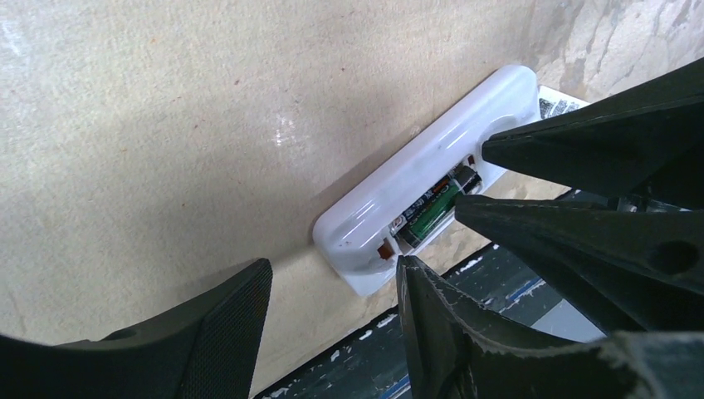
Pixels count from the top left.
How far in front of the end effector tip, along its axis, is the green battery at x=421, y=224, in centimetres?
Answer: 1.5 centimetres.
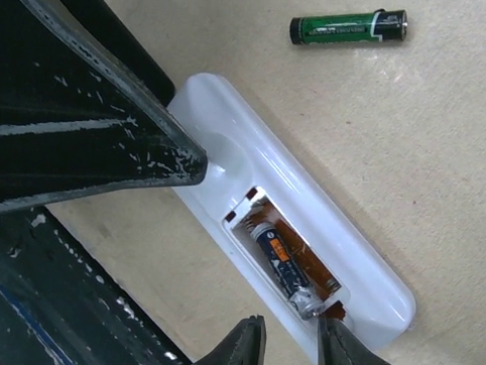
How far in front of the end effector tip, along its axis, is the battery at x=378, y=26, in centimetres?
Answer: 7.6 centimetres.
